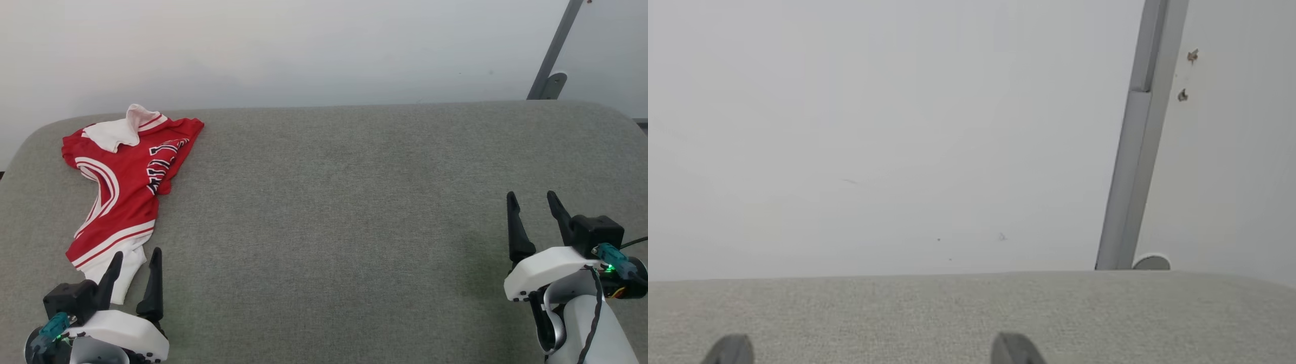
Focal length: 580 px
Prompt: Checking: how far is point [1116, 346] from point [1288, 157]?
a: 41.0 centimetres
b: 59.1 centimetres
Response: a

Prompt: Give the range difference of point [1265, 140] relative to point [849, 54].
a: 6.8 centimetres
b: 14.8 centimetres
Response: b

Prompt: Can you estimate how far point [745, 242] is from point [1078, 132]?
a: 34.0 centimetres
b: 49.7 centimetres
Response: a

Prompt: How far is it from point [849, 54] over to point [1019, 138]?
a: 3.8 centimetres
b: 17.8 centimetres
c: 10.6 centimetres
d: 6.3 centimetres
Response: b

